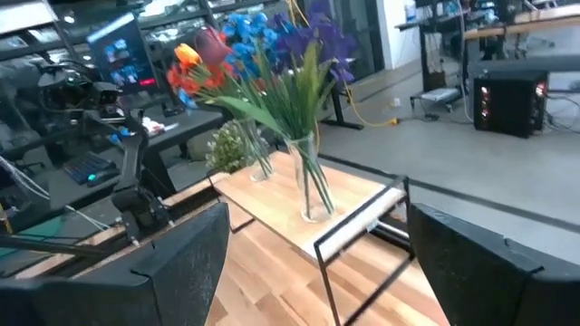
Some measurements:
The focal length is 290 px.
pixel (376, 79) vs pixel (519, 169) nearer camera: pixel (519, 169)
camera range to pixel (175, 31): 3.47 m
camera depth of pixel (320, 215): 0.48 m
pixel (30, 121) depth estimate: 2.92 m
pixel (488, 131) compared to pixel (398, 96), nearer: pixel (488, 131)
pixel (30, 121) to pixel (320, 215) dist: 3.68 m
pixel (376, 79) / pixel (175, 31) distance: 3.38 m
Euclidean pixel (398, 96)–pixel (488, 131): 1.69 m
